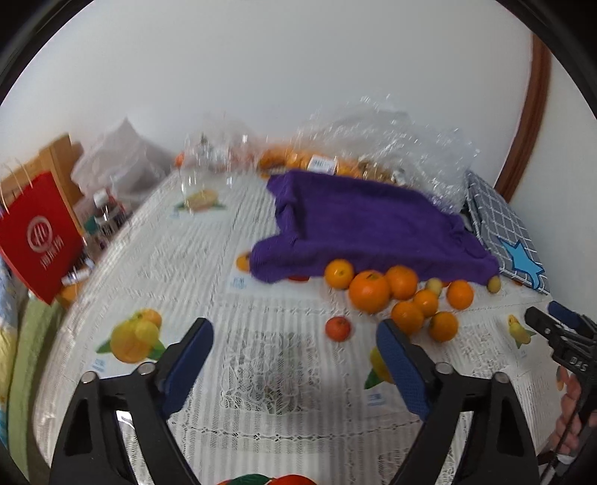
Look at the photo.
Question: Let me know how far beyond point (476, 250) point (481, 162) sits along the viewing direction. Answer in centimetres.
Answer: 19.4 cm

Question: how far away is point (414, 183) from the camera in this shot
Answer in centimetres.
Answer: 41.5 cm

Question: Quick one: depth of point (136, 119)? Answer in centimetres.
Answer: 42.9 cm

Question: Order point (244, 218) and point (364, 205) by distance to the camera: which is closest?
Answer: point (244, 218)

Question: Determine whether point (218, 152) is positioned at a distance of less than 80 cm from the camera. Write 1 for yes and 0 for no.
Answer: 1

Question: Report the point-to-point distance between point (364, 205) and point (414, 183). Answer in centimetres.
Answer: 14.5 cm

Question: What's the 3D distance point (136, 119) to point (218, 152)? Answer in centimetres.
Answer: 35.3 cm

